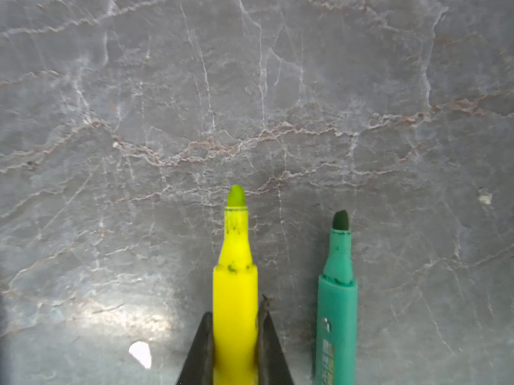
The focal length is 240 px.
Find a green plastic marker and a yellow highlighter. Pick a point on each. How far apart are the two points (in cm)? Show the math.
Green plastic marker: at (338, 285), depth ≈ 9.0 cm
Yellow highlighter: at (236, 275), depth ≈ 7.3 cm
Gap across the image ≈ 4.0 cm
Depth gap = 9.0 − 7.3 = 1.7 cm
Total distance = √(gap across the image² + depth gap²) = √(4.0² + 1.7²) = 4.3 cm
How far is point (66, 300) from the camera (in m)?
0.103
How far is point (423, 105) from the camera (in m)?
0.101
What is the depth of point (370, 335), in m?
0.105
